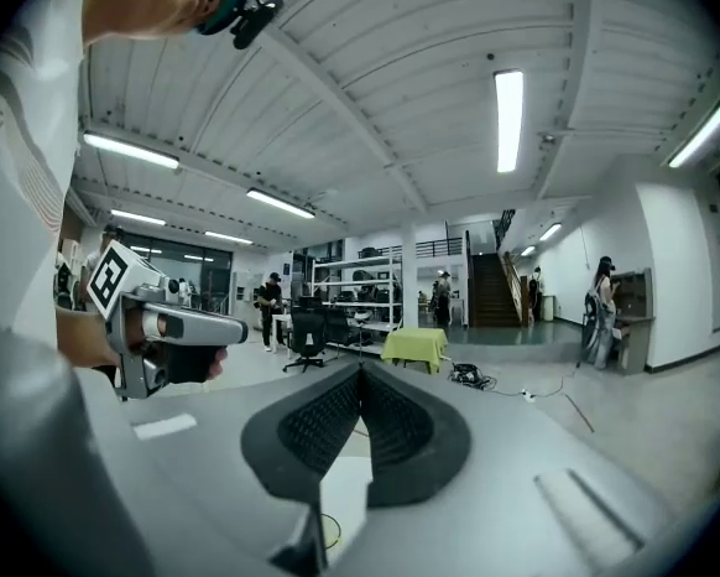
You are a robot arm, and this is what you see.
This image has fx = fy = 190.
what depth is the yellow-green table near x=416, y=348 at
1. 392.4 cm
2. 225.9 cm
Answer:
2.
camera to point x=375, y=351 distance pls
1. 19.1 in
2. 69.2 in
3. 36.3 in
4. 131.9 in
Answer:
4.
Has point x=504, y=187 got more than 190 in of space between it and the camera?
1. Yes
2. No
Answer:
2.
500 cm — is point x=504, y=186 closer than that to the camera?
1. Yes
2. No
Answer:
1.
